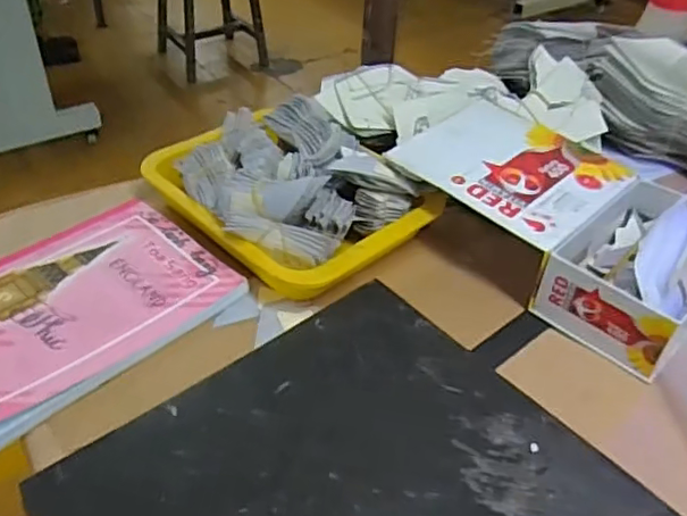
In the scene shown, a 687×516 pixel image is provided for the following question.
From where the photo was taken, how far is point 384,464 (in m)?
0.429

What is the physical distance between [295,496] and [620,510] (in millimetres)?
196

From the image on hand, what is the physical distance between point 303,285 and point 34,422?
0.727 feet

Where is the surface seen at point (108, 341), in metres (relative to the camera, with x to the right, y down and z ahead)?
(-0.179, 0.064, 0.501)

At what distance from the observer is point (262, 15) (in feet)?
7.607

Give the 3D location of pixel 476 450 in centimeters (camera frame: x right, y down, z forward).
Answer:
(8.5, 12.4, 44.0)

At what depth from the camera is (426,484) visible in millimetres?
419

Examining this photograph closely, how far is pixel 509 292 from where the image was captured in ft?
1.969

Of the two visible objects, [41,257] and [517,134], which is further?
[517,134]

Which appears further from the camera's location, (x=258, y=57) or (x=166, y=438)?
(x=258, y=57)

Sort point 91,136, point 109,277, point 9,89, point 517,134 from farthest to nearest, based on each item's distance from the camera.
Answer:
point 91,136 → point 9,89 → point 517,134 → point 109,277

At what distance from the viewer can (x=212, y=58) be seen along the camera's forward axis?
2419 millimetres

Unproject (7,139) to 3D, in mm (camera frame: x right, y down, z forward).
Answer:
(-916, -324, 1772)

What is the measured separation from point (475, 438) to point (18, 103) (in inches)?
67.63

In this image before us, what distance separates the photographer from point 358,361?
49.4 centimetres

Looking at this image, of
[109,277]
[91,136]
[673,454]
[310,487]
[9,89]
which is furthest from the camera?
[91,136]

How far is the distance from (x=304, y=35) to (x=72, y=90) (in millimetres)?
818

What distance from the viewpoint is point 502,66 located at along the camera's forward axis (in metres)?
0.774

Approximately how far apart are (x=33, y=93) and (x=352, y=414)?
5.481 ft

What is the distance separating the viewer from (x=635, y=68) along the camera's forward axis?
726 millimetres

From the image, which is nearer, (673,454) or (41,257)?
(673,454)

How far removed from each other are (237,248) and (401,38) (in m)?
1.813

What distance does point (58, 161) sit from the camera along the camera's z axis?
73.18 inches
